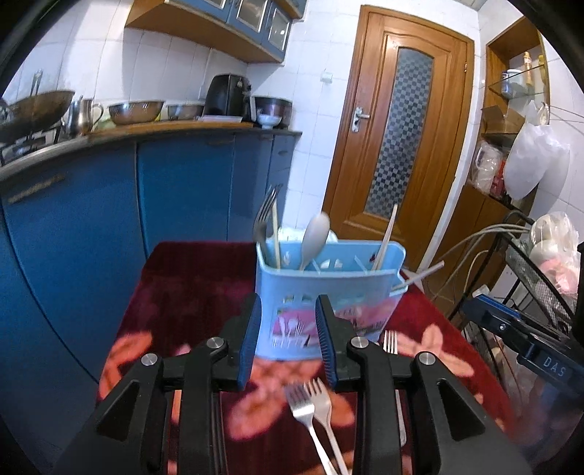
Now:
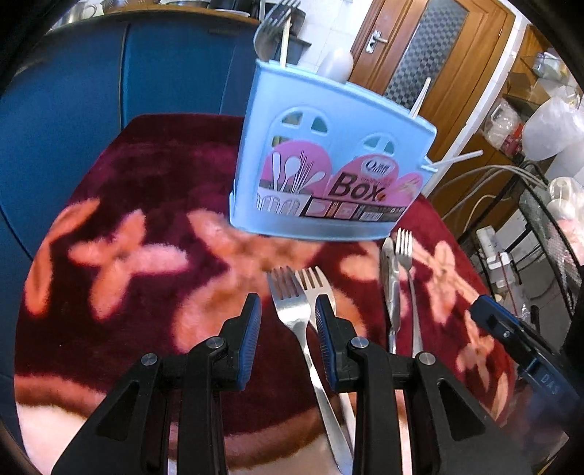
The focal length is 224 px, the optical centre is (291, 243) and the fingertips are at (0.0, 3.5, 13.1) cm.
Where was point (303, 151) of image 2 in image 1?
[298, 314]
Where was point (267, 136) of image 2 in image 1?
[273, 308]
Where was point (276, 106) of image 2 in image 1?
[277, 293]
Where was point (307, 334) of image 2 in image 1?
[313, 423]
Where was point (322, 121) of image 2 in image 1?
[308, 296]
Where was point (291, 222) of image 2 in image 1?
[298, 350]
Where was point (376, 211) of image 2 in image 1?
[360, 330]
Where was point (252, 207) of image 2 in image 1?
[270, 345]
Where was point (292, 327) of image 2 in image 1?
[302, 420]
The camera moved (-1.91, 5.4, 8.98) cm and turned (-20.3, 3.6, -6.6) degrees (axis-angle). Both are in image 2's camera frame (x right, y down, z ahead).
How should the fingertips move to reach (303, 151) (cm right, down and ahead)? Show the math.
Same point in image 1: (298, 314)
Lens distortion: too large to triangulate
Depth ≈ 14.4 cm
Right of the camera ≈ 0.8 cm
Down from the camera ≈ -6.2 cm
Offset = (right, down, depth) - fingertips = (0.8, -6.2, 14.4) - (0.0, 3.5, 13.1) = (0.8, -9.7, 1.3) cm
If I closed now, would that point be between the fingertips? no
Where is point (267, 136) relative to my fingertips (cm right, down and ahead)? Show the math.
Same point in image 1: (273, 308)
Lens distortion: too large to triangulate
Depth ≈ 13.5 cm
Right of the camera ≈ -1.6 cm
Down from the camera ≈ -7.0 cm
Offset = (right, down, depth) - fingertips = (-1.6, -7.0, 13.5) - (0.0, 3.5, 13.1) = (-1.6, -10.5, 0.4) cm
If I closed now, would that point be between the fingertips? no
